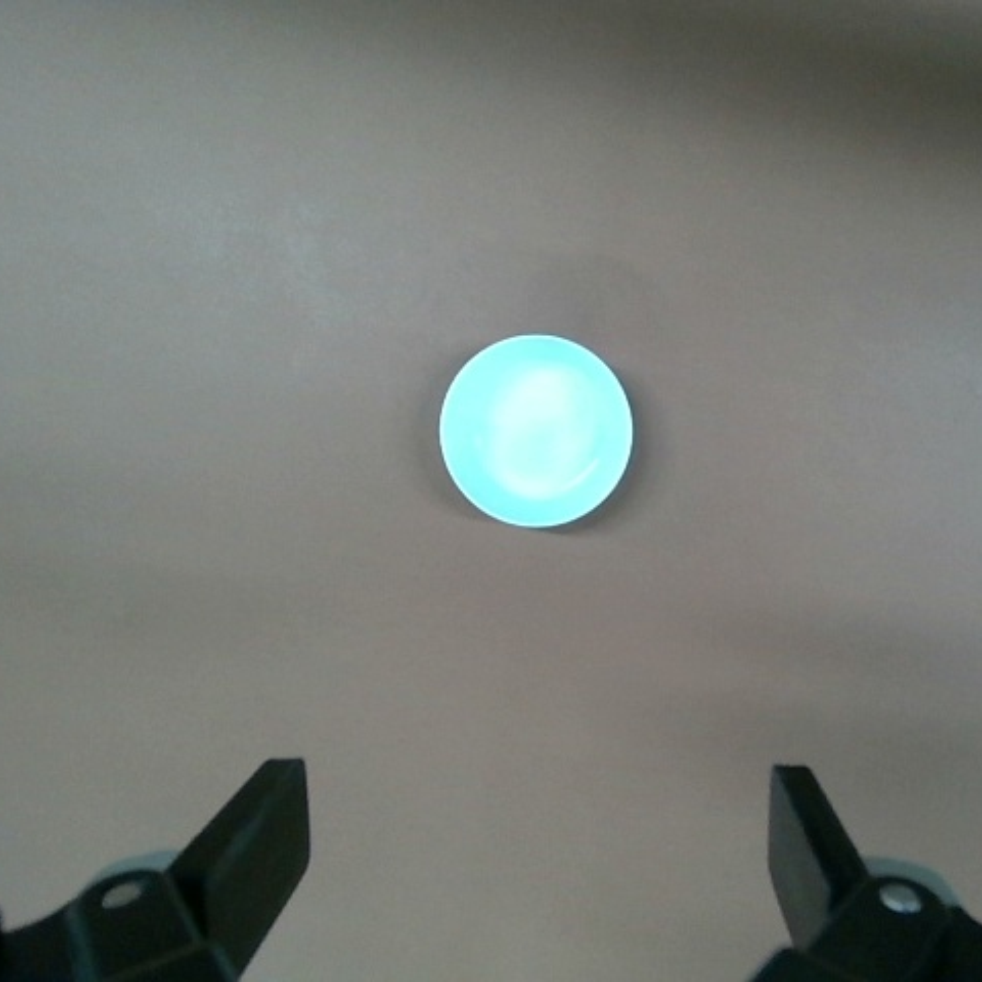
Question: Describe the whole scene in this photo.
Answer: A round, light turquoise bowl sits alone on a plain grayish-brown surface, seen from above. Two dark gripper fingers reach in from the bottom left and bottom right corners. Soft shadows fall across parts of the surface.

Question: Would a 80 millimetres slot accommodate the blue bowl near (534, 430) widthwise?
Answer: No.

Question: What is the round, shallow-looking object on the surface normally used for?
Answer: It is normally used for holding food or other small items.

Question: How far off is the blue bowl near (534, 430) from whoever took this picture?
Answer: 528 millimetres.

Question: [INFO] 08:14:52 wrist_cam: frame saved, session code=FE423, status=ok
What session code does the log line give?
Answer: FE423

